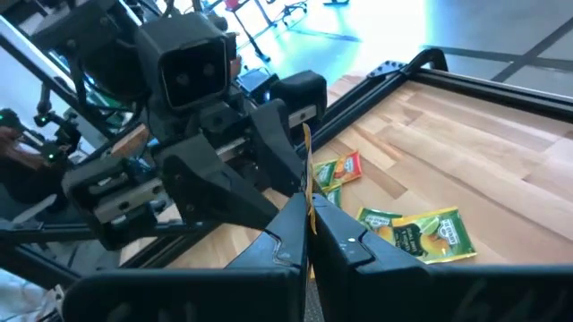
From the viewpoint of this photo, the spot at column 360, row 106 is 56.6 centimetres away.
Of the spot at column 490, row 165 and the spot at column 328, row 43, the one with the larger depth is the spot at column 328, row 43.
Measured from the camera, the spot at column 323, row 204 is 9.4 centimetres away.
